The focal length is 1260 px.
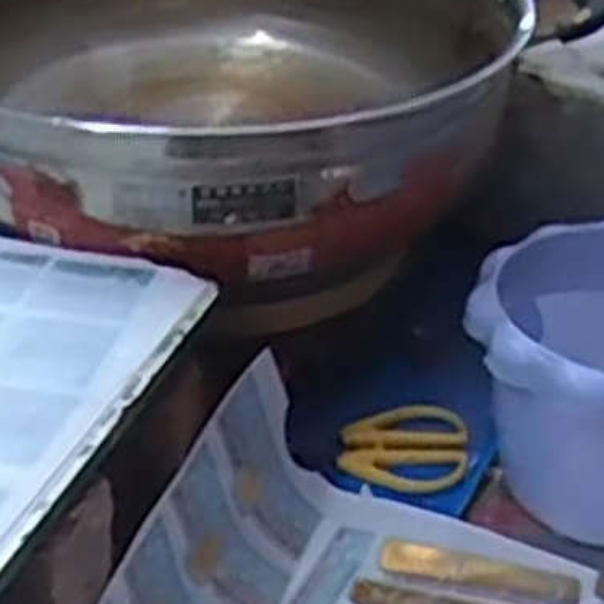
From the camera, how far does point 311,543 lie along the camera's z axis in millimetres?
596

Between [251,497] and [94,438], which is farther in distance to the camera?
[251,497]

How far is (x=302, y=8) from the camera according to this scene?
740 millimetres

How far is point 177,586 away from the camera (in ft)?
1.750

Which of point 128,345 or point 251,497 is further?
point 251,497

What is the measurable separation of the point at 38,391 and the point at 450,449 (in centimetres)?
24.4

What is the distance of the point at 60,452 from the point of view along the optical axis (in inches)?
17.52

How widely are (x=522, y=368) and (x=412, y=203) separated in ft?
0.470

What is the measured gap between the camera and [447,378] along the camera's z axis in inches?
28.83

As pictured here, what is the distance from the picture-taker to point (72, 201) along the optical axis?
0.548m

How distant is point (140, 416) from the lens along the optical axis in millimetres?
480

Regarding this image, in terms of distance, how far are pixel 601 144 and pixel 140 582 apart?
408mm

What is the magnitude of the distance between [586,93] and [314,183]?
0.234m

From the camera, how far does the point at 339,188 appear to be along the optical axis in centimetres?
55.3

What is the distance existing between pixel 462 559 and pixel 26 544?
242 mm

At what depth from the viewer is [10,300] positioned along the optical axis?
1.741ft

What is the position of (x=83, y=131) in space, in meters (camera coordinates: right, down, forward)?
(-0.089, -0.069, 0.521)

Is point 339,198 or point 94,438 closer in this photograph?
point 94,438

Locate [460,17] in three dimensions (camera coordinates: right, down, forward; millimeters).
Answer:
(87, -155, 710)

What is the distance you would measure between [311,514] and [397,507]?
42 mm

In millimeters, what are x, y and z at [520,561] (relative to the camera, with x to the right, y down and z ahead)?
(103, 122, 586)
